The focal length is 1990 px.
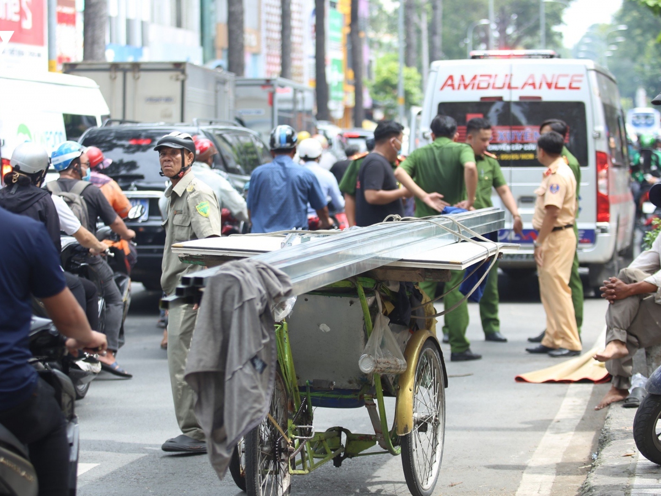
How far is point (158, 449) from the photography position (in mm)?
11454

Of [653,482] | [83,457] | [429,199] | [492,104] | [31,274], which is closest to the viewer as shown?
[31,274]

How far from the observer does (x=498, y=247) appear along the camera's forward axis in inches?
407

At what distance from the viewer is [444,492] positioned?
394 inches

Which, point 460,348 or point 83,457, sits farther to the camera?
point 460,348

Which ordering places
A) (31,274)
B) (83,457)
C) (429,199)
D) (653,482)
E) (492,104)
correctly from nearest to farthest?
(31,274), (653,482), (83,457), (429,199), (492,104)

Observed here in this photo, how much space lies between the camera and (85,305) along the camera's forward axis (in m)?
13.6

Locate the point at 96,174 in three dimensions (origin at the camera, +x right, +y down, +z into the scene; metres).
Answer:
(-1.94, -0.61, 16.45)

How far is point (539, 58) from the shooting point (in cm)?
2271

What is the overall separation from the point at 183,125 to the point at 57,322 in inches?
649

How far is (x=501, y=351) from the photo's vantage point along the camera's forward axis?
17559 mm

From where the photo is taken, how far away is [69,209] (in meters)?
13.3

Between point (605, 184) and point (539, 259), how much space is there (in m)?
4.78

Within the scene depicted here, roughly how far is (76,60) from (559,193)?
37.9 m

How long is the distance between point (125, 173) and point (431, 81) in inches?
146

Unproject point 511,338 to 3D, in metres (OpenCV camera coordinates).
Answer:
(1.72, 0.85, 18.84)

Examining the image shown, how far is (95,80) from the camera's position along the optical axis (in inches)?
1514

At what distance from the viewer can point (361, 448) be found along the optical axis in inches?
369

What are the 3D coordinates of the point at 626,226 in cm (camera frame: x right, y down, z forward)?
(378, -28, 2544)

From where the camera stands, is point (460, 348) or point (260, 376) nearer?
point (260, 376)

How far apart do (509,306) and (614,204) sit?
5.46 ft

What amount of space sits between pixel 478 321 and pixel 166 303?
14651 millimetres

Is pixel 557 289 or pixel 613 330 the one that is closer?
pixel 613 330
